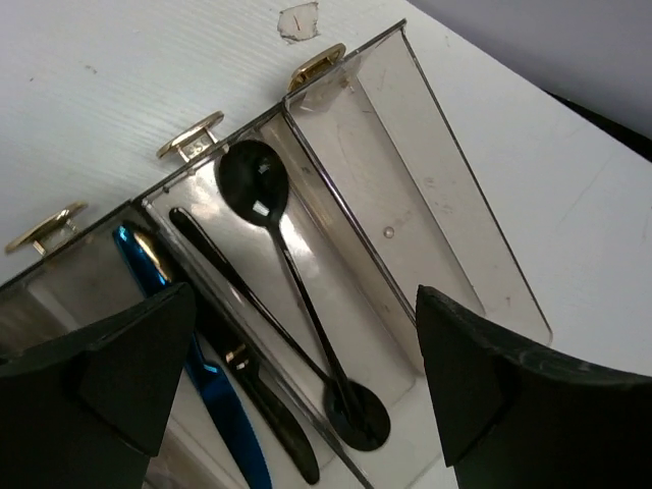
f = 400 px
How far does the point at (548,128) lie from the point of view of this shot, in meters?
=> Roughly 0.326 m.
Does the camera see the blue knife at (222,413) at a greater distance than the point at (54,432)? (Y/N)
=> Y.
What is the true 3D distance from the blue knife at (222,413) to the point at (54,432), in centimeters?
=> Roughly 19.2 cm.
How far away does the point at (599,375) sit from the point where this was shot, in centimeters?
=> Roughly 6.8 cm.
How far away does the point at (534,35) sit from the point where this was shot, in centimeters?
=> Roughly 27.5 cm.
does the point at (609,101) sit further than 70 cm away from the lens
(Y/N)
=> N.
